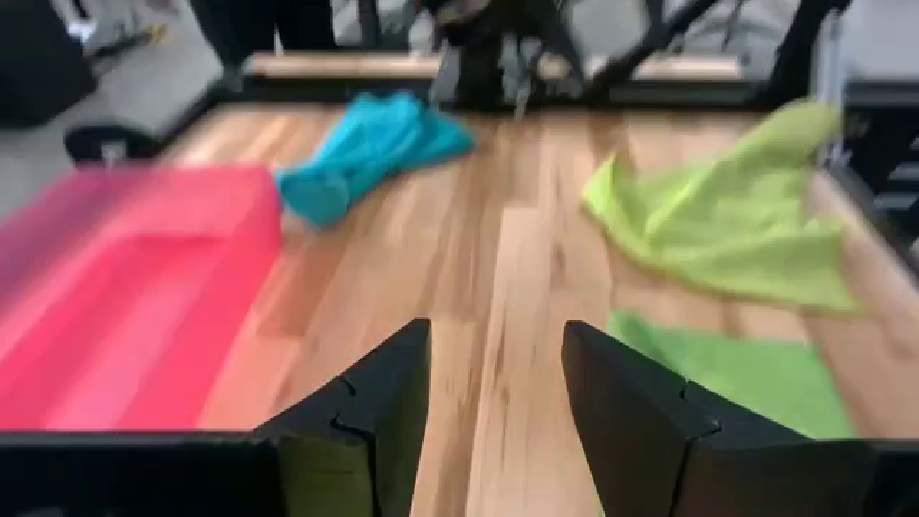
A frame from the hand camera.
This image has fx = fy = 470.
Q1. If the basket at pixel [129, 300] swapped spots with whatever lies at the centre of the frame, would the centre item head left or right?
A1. Left

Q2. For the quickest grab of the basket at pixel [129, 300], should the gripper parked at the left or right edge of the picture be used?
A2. Left

